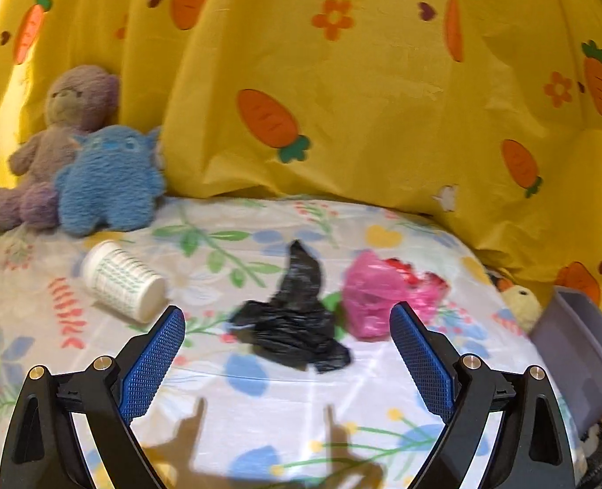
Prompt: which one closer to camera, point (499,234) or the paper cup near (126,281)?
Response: The nearer one is the paper cup near (126,281).

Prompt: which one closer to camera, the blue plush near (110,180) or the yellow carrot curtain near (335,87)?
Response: The nearer one is the blue plush.

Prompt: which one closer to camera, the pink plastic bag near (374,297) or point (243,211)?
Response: The nearer one is the pink plastic bag near (374,297).

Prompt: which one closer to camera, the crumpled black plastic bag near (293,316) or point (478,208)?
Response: The nearer one is the crumpled black plastic bag near (293,316).

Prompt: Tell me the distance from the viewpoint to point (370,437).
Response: The depth is 0.170 metres.

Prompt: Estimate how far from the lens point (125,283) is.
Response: Somewhere near 0.205 metres.

